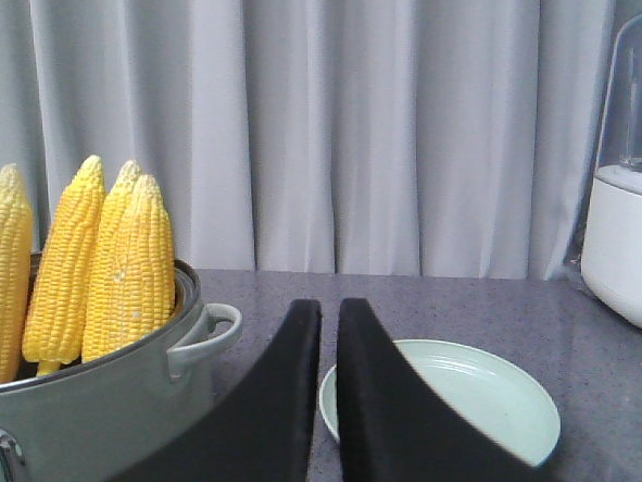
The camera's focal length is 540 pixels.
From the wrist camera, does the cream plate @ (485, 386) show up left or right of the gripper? right
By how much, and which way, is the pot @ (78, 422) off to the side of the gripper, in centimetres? 14.4 left
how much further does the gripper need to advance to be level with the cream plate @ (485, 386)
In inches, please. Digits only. 12.1
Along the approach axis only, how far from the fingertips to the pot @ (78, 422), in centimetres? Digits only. 14.8
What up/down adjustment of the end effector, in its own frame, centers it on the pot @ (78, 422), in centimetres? 15.9 down
